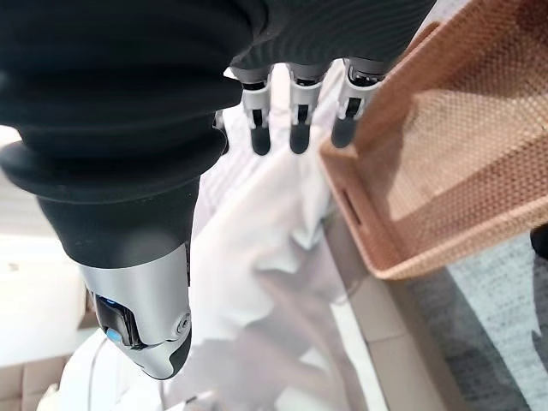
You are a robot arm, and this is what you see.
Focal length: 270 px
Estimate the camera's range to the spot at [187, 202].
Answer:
0.062 m
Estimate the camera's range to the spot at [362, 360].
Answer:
0.404 m
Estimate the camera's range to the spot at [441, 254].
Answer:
0.368 m
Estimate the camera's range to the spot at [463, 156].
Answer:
0.428 m
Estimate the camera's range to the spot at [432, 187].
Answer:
0.455 m
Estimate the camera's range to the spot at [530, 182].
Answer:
0.366 m
